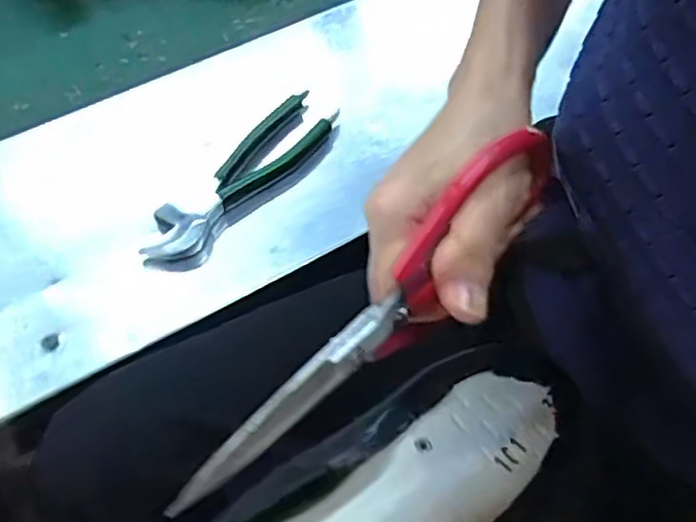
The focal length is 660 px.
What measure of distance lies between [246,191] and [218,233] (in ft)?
0.138

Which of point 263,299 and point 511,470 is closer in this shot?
point 511,470

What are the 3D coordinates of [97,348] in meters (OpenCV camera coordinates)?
(-0.170, 0.059, 0.443)

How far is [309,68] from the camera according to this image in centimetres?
61.9

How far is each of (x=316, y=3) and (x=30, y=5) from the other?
0.962ft

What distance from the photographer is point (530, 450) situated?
307 millimetres

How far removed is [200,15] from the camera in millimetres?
671

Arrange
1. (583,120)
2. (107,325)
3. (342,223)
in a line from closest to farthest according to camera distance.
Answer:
(583,120), (107,325), (342,223)

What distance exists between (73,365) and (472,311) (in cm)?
30.5

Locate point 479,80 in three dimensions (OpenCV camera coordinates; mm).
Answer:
(60, -83, 305)

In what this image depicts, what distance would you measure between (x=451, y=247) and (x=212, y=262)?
260 mm

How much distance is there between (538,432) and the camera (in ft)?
1.030

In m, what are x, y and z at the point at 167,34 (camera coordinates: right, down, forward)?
(-0.179, -0.225, 0.653)

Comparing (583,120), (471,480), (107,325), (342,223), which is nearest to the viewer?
(583,120)

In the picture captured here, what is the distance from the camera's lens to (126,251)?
48.2cm

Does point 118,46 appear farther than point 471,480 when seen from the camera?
Yes

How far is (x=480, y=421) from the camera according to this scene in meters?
0.311

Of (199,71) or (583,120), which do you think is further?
(199,71)

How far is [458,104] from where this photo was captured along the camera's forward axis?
0.303m

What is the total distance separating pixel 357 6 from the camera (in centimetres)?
63.2

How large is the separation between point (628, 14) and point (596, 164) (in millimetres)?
55

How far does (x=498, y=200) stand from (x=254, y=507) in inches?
6.43

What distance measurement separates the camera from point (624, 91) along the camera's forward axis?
0.243 m
